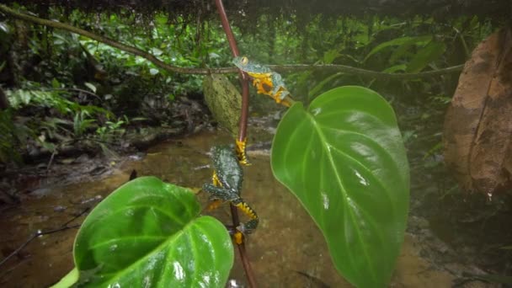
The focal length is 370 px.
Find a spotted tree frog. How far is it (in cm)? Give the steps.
Pixel: (230, 185)
Opposite edges: (216, 146), (246, 233)
Apparent span = √((246 - 216)² + (233 - 146)²) = 92 px
True span ≈ 7.3 cm
Depth = focal length × true span / apparent span = 370 × 7.3 / 92 = 29.4 cm
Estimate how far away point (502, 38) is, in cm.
36.6
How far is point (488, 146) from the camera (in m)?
0.34
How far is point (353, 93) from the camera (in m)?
0.30
